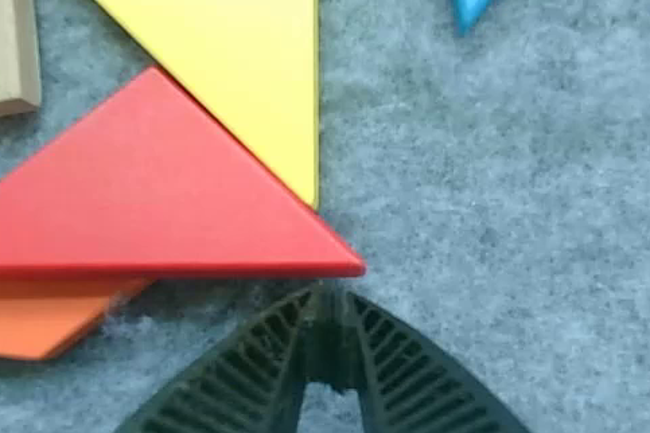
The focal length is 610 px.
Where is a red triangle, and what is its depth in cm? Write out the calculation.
Position in the image: (146, 188)
Edges: (143, 73), (145, 275)
Apparent size = √((145 - 143)² + (275 - 73)²) = 202 px
Real size ≈ 4.5 cm
Distance = focal length × real size / apparent size = 610 × 4.5 / 202 = 13.6 cm
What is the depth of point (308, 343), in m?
0.11
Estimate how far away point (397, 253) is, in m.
0.14
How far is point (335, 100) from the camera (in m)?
0.14
